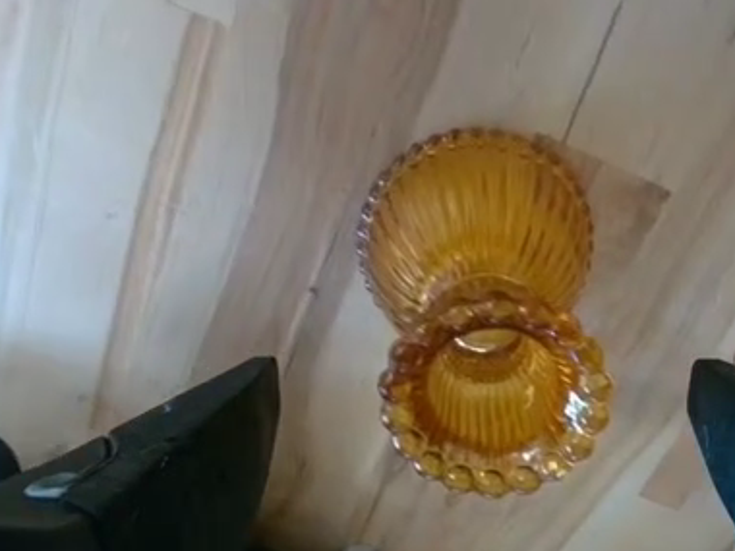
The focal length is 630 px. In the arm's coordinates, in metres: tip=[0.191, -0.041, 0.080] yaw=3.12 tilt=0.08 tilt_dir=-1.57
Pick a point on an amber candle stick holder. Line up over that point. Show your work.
Amber candle stick holder: at (476, 213)
Spot straight below the gripper: (484, 386)
Error right in the image ≈ 0.001 m
Error up in the image ≈ 0.025 m
Image right, in the arm's axes = (cos(yaw), sin(yaw)) = (cos(3.12), sin(3.12)) = (-1.000, 0.022)
Image up, in the arm's axes = (-sin(yaw), cos(yaw)) = (-0.022, -1.000)
Move = error right * image right + error up * image up = 0.001 * (-1.000, 0.022) + 0.025 * (-0.022, -1.000) = (-0.002, -0.025) m
Goal = tip + move = (0.191, -0.041) + (-0.002, -0.025) = (0.189, -0.066) m
Distance to move = sqrt((-0.002)^2 + (-0.025)^2) = 0.025 m
Already lined up (within 0.02 m)? 0.025 >= 0.02, so no
